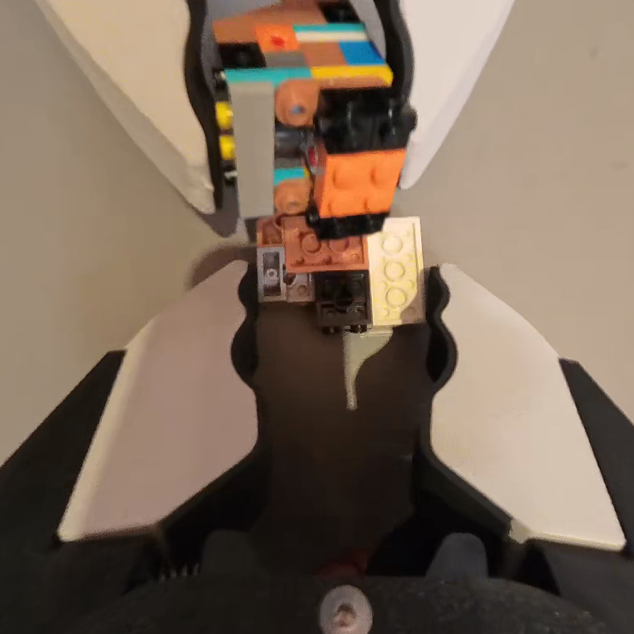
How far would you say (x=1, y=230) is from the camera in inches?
6.04

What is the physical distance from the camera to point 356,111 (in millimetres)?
80

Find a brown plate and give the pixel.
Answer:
(323, 249)

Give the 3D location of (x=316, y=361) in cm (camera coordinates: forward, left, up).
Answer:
(14.2, -0.1, -1.3)

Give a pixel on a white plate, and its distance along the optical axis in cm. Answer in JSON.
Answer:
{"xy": [396, 273], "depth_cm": 13.2}

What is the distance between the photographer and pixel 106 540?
0.211 feet

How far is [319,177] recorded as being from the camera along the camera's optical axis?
93 mm

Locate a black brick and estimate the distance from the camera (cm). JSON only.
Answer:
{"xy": [340, 299], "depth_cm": 12.9}

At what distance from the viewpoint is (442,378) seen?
0.320 feet

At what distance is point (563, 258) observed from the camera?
143mm

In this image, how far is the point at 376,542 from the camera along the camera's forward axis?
0.134 metres

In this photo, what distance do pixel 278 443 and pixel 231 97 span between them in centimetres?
9.7

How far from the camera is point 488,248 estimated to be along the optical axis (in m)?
0.144

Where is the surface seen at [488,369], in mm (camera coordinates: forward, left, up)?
(88, -34, -10)
